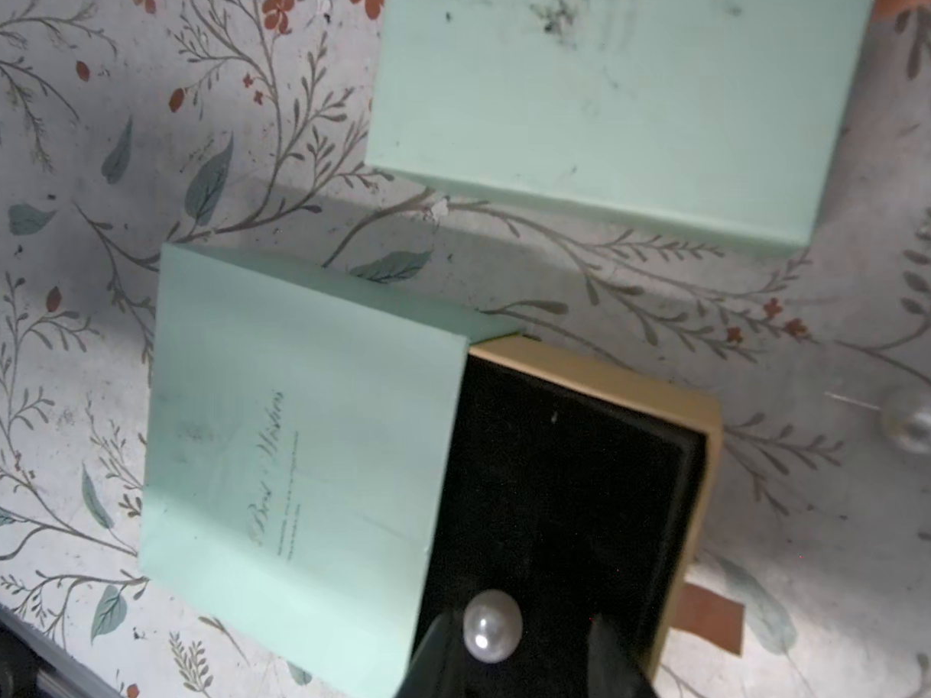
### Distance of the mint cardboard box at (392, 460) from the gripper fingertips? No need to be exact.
About 5 centimeters

